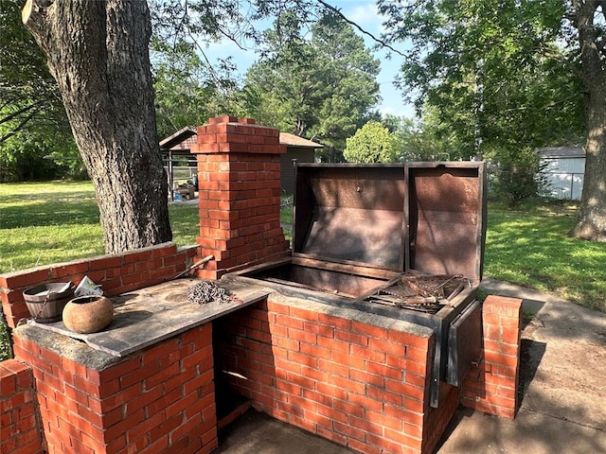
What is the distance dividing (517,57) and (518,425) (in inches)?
365

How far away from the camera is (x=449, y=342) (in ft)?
7.59

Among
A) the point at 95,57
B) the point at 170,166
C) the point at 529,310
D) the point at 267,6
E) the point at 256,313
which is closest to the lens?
the point at 256,313

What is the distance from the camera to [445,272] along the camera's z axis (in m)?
3.35

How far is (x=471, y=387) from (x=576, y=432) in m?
0.68

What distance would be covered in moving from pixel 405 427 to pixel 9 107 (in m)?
16.2

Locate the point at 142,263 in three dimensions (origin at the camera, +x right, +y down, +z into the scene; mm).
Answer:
(-1276, 290, 3168)

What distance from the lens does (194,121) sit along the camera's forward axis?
1675 cm

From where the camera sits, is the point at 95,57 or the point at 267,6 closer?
the point at 95,57

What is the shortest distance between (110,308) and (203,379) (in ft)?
2.32

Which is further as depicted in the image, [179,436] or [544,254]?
[544,254]

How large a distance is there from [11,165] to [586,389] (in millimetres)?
42609

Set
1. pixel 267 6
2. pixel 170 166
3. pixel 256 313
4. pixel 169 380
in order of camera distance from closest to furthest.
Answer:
pixel 169 380, pixel 256 313, pixel 267 6, pixel 170 166

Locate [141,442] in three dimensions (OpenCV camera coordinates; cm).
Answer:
(-87, 116, 214)

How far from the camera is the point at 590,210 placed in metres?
9.77

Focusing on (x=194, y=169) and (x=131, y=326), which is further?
(x=194, y=169)

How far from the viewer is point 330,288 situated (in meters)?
3.88

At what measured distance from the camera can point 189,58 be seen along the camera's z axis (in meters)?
10.9

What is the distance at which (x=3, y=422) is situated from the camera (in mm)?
2211

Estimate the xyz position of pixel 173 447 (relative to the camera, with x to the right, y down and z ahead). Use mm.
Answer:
(-752, 1287, 2320)

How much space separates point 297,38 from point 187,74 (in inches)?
127

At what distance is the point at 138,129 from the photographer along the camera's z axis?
13.1 ft

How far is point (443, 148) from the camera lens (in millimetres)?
27781
